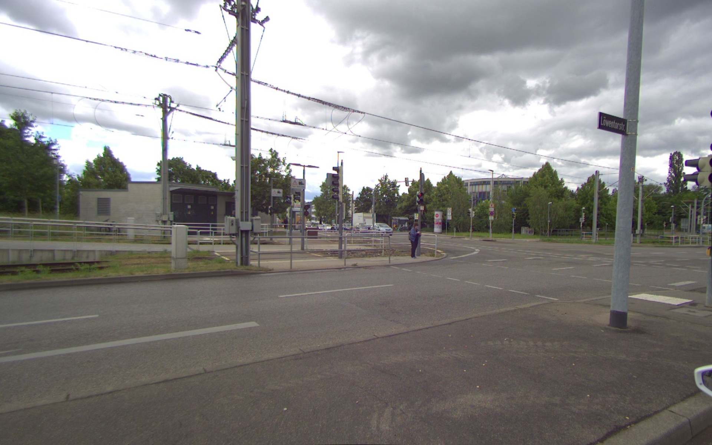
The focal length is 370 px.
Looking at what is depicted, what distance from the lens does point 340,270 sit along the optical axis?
10.8 metres

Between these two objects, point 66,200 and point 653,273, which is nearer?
point 653,273

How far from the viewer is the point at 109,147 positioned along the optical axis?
137ft

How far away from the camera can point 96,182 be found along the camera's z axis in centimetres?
3479

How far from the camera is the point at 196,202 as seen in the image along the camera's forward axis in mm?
29705

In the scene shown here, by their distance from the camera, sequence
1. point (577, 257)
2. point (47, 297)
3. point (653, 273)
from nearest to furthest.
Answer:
1. point (47, 297)
2. point (653, 273)
3. point (577, 257)

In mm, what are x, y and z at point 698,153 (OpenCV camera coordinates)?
(6520, -1318, 7004)

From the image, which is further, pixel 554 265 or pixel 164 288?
pixel 554 265

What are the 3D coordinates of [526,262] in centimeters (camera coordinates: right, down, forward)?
(654, 141, 1428)

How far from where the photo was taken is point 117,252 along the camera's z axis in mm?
13806

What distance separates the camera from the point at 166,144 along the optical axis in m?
22.1

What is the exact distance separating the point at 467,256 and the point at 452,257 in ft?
3.84

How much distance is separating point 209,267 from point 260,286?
100.0 inches

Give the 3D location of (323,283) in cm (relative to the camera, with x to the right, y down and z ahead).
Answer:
(-82, 130, 845)

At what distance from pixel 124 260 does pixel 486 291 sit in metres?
11.4

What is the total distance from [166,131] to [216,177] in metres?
40.9

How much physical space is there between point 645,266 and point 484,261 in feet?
18.6

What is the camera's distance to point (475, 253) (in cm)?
1816

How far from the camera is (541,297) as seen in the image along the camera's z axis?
7.46m

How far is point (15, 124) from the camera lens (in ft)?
78.5

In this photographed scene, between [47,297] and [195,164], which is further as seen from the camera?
[195,164]

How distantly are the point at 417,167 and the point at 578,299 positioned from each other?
35.7ft

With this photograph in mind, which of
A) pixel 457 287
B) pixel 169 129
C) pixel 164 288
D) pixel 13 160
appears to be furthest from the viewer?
pixel 13 160
